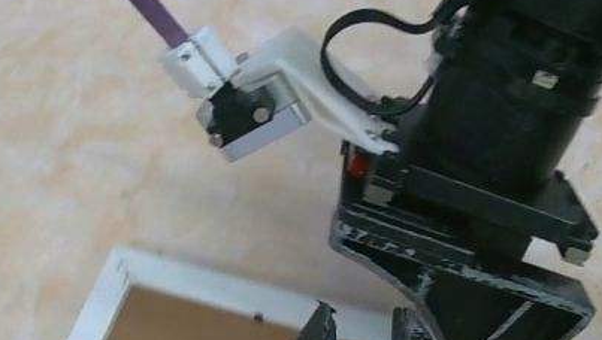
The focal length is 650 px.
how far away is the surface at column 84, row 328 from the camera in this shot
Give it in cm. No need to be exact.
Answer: 35 cm
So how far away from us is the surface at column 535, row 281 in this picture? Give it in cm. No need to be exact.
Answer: 23 cm
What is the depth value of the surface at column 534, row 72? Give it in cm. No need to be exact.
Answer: 21 cm
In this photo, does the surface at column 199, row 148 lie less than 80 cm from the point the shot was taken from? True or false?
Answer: true
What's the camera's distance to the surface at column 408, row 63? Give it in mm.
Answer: 442 mm
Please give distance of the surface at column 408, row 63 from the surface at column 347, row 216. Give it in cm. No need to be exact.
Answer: 25 cm
